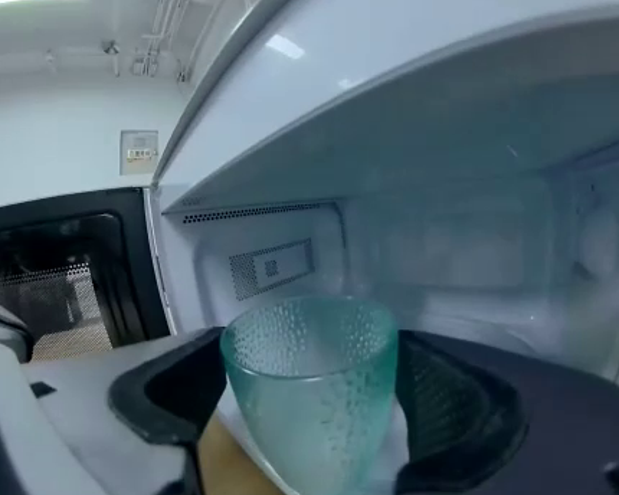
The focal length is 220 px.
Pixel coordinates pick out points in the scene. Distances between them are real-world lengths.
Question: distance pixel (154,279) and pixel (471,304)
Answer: 34 cm

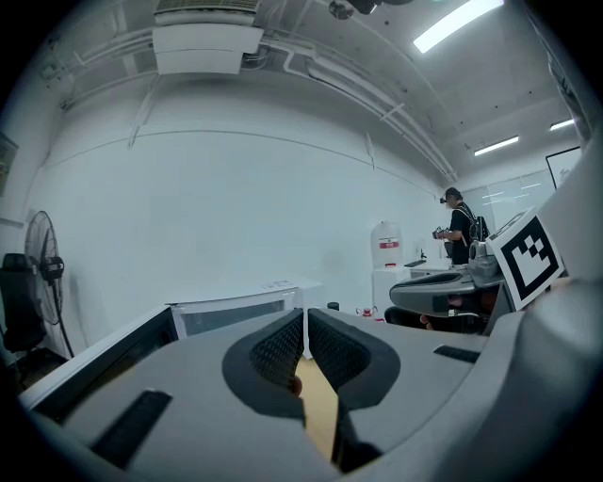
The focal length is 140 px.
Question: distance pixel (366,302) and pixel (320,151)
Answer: 169 cm

